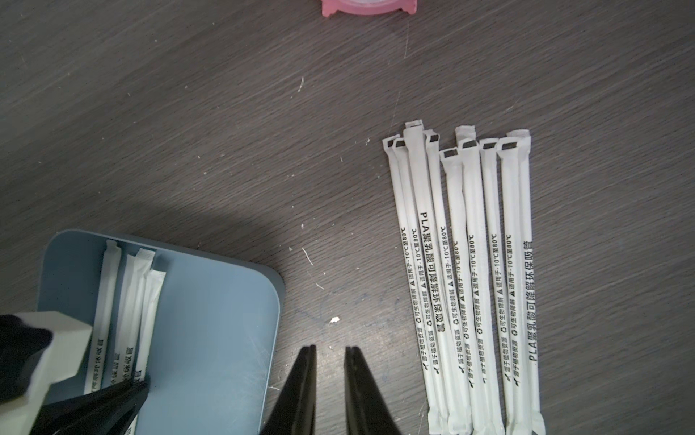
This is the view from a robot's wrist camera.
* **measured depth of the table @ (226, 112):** 8.3 inches.
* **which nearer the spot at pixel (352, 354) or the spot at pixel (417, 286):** The spot at pixel (352, 354).
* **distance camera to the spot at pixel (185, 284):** 8.5 inches.
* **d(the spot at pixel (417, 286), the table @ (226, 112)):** 8.4 inches.
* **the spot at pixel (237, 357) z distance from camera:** 8.5 inches.
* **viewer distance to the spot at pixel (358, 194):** 8.0 inches.
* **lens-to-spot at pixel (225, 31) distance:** 8.2 inches.
